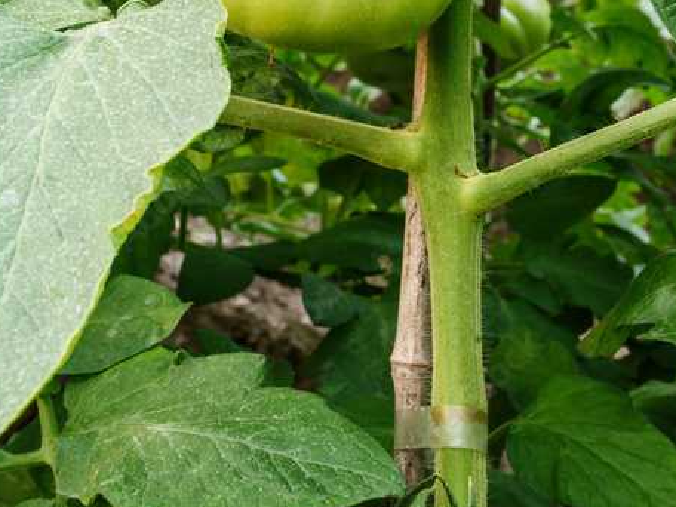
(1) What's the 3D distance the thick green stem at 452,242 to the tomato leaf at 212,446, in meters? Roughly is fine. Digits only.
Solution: 0.08
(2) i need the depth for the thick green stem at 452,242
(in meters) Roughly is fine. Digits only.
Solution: 0.38
